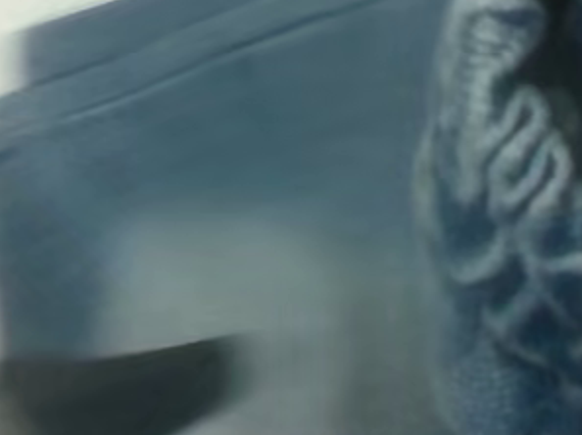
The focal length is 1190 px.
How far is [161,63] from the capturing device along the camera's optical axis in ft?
1.381

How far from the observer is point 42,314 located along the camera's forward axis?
0.461 meters

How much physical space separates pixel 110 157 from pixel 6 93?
3.51 inches

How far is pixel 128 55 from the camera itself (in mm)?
437

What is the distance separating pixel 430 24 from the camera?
1.093 feet

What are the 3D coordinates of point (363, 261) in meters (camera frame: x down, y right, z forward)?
(0.013, 0.021, 0.342)

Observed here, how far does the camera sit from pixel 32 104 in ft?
1.576

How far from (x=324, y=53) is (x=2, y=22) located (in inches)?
8.01

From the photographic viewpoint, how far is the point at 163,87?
41.8 cm

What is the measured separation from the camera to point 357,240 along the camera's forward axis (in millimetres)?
345

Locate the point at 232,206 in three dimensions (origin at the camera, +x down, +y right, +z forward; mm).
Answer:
(-3, -19, 383)

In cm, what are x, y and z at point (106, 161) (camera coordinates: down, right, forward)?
(-2.1, -6.8, 43.7)

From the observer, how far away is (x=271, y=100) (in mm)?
375

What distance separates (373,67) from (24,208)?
188 millimetres

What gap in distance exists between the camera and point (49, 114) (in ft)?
1.542
